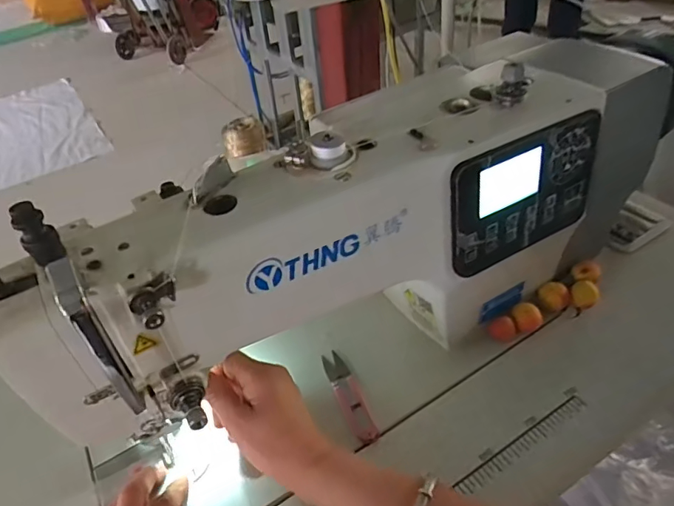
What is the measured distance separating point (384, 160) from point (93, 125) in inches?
98.09

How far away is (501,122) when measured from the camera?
36.7 cm

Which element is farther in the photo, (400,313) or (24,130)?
(24,130)

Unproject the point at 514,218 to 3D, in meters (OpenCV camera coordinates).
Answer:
(0.141, -0.027, 0.393)

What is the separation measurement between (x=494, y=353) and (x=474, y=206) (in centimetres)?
17.8

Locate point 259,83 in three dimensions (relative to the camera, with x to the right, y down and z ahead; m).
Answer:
(-0.304, -0.663, 1.902)

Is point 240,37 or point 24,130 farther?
point 24,130

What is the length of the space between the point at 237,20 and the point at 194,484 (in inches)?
69.61

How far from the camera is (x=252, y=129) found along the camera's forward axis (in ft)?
6.17

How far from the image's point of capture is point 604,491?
86.2 cm

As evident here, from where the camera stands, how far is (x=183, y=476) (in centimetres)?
40.0

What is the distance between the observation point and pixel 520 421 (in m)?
0.42

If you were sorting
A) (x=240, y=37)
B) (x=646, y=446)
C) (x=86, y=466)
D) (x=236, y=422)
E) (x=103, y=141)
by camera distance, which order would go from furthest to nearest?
(x=103, y=141)
(x=240, y=37)
(x=646, y=446)
(x=86, y=466)
(x=236, y=422)

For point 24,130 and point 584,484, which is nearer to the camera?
point 584,484

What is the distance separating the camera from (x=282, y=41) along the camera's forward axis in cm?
163.1

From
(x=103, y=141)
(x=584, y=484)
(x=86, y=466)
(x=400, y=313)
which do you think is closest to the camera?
(x=86, y=466)

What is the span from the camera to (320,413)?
45.3cm

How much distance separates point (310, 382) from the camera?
1.567 feet

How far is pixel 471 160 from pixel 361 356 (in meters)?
0.23

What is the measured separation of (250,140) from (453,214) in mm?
1631

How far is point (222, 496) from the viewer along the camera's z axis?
0.40m

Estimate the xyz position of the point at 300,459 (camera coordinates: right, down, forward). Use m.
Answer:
(-0.027, 0.149, 0.351)

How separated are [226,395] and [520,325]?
287 mm
